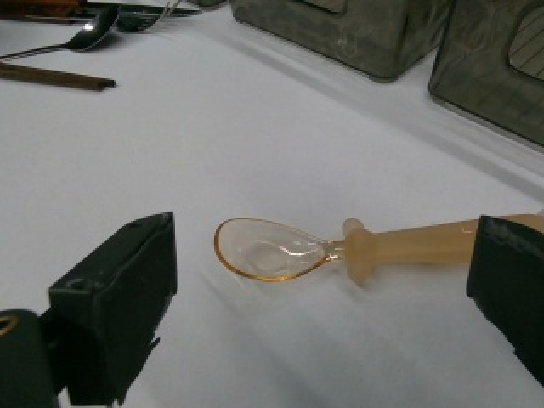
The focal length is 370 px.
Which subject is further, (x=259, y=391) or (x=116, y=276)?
(x=259, y=391)

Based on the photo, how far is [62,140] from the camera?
0.21 meters

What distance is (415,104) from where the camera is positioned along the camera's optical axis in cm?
20.4

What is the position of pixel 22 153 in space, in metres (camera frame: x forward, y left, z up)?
(0.212, 0.140, 0.028)

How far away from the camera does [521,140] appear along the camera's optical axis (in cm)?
17.8

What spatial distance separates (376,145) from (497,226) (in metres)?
0.11

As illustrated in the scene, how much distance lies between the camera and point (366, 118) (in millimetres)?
200

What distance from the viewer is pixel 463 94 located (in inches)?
7.40

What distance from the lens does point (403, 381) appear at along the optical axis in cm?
11.7

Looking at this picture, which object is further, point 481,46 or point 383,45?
point 383,45

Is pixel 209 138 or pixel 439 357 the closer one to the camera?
pixel 439 357

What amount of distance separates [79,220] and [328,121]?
135mm

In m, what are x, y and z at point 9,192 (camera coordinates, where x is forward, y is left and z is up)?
(0.192, 0.134, 0.006)

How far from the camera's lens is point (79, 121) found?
0.23 m

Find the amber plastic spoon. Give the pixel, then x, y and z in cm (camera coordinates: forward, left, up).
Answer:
(334, 247), at (14.8, -2.5, -1.7)

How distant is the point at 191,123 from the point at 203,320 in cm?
11.9

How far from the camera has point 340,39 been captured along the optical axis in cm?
22.3

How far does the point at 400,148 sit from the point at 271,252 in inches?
3.38
